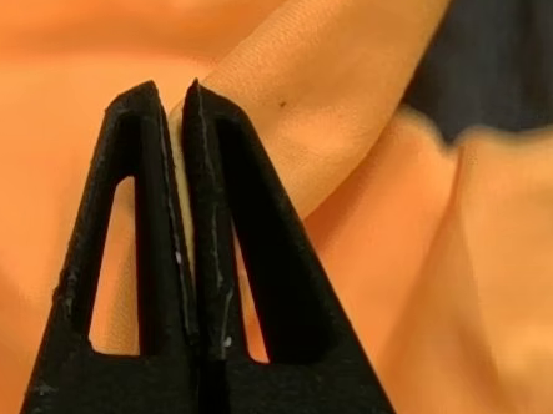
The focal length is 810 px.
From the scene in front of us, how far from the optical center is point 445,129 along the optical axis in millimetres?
165

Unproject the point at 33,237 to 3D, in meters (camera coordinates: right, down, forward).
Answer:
(-0.053, 0.007, 0.171)

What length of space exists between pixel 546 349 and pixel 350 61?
5.8 cm

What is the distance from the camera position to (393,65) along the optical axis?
14.7 cm

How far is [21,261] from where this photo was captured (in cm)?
17.2

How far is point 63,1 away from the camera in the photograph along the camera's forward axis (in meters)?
0.16

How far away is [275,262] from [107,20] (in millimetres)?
79

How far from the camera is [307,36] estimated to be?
0.14 metres

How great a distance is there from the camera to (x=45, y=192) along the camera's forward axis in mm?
168

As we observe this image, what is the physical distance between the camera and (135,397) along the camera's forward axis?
0.260 ft

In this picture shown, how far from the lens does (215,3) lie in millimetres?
154

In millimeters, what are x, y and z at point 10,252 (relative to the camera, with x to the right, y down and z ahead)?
(-58, 10, 172)

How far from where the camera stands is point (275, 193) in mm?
110

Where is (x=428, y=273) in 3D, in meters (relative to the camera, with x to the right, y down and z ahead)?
(0.026, 0.011, 0.155)

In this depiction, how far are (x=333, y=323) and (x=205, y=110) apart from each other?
0.04 meters
